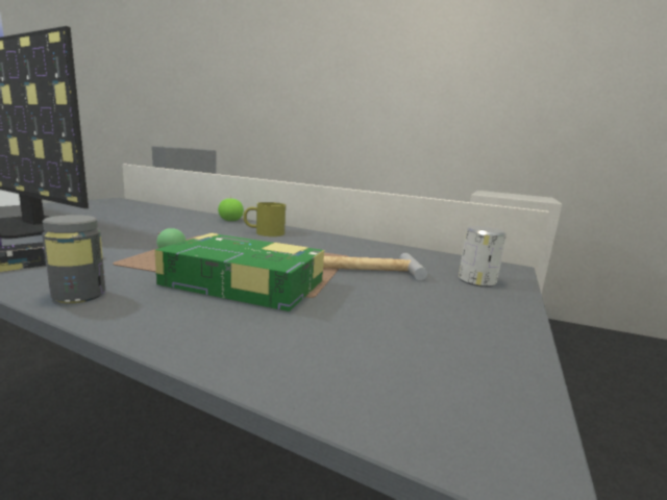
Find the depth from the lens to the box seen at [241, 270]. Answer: ~540 mm
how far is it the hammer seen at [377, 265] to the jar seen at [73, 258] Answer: ~515 mm
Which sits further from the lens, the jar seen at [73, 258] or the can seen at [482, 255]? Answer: the can
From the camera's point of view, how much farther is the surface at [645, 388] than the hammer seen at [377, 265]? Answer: ~1241 mm
